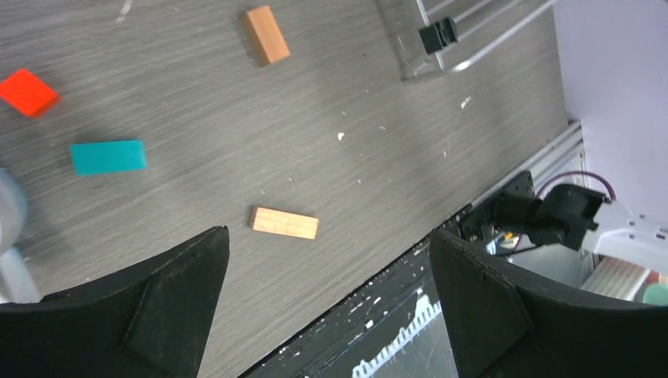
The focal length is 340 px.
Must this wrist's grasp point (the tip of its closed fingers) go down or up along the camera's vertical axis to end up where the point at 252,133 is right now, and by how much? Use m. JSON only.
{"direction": "up", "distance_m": 0.078}

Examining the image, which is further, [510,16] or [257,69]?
[510,16]

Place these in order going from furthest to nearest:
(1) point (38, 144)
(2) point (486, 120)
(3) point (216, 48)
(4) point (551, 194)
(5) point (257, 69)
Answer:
(2) point (486, 120) > (4) point (551, 194) > (5) point (257, 69) > (3) point (216, 48) > (1) point (38, 144)

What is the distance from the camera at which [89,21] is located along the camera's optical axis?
0.28 meters

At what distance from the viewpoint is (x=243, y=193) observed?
358mm

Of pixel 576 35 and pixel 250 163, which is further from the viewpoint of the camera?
pixel 576 35

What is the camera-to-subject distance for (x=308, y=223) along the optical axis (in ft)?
1.26

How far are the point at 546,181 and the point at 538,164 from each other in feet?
0.15

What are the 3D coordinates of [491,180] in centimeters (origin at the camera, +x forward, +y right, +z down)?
(57.5, 26.7, -1.8)

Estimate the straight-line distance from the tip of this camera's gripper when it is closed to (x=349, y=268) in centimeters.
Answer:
30.3

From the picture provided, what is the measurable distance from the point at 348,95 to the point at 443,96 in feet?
0.54

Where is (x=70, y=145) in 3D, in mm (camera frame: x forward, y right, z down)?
(260, -203, -36)

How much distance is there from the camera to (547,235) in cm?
47.4

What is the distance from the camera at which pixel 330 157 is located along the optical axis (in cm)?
40.8

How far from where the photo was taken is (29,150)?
26.6cm

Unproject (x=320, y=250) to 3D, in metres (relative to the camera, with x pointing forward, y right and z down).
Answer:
(0.414, -0.016, 0.071)

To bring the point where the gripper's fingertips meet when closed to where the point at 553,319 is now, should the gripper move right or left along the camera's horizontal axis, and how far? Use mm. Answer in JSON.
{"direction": "right", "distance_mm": 45}

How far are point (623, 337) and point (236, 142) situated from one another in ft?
1.11

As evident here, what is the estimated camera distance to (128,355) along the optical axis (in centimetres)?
7.6

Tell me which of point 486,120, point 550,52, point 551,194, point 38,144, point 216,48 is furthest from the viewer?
point 550,52

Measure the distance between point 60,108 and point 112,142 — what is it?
0.04 m

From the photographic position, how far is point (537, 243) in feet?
1.64

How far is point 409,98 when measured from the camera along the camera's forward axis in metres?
0.46

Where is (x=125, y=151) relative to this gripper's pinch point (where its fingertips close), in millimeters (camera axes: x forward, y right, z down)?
(129, -169, -50)

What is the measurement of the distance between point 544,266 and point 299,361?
1.812 ft

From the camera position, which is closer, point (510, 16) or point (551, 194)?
point (551, 194)

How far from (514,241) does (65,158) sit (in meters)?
0.66
